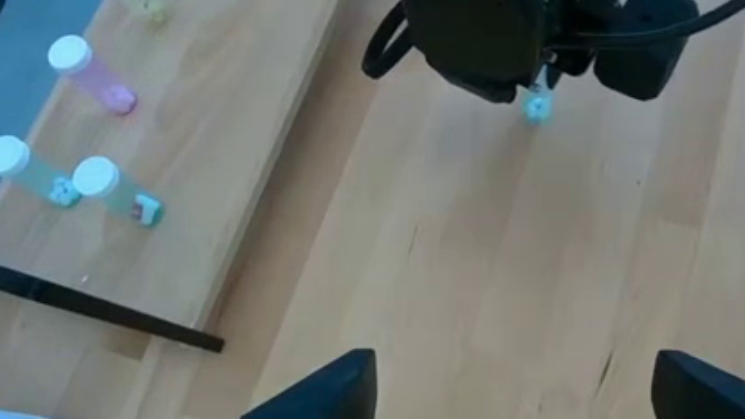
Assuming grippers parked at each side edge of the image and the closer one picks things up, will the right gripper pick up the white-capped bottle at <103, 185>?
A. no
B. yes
A

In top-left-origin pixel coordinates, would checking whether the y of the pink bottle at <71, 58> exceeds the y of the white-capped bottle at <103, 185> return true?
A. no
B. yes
A

